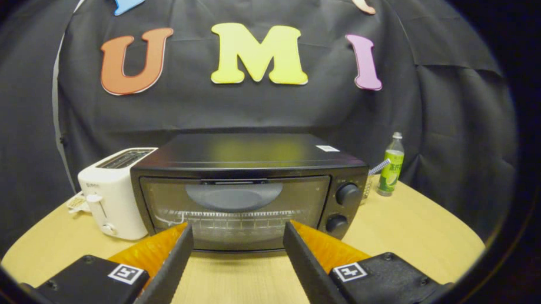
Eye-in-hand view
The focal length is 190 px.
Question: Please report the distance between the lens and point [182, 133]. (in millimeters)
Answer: 583

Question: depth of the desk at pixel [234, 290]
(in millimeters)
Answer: 196

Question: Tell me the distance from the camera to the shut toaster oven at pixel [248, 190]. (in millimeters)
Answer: 213

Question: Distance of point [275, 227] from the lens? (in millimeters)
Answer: 248

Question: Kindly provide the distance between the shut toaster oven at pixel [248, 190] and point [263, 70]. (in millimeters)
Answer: 554

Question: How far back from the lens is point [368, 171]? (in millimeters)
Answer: 237

